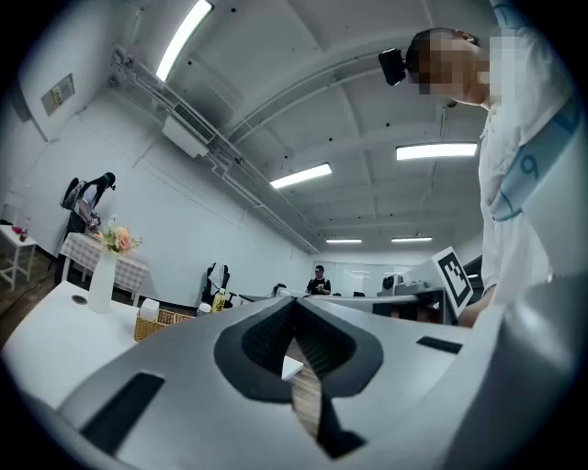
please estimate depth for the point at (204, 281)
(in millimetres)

2553 millimetres

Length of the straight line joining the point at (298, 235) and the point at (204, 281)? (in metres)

3.03 metres

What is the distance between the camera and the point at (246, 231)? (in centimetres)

359 centimetres

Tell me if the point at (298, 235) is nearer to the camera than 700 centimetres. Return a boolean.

true

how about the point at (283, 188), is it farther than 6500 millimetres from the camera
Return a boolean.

false

